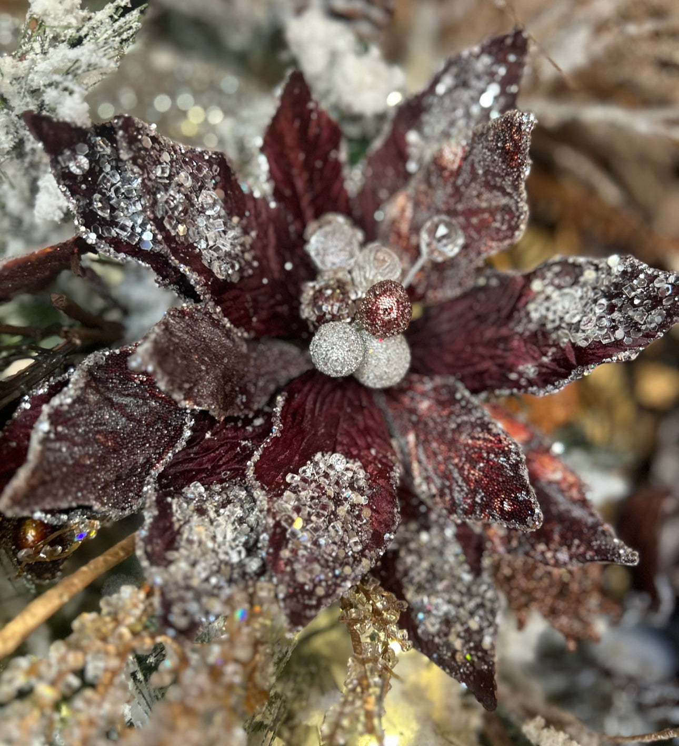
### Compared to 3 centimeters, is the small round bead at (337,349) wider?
Nope.

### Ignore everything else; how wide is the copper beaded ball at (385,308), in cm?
2

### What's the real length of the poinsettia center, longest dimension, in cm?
6

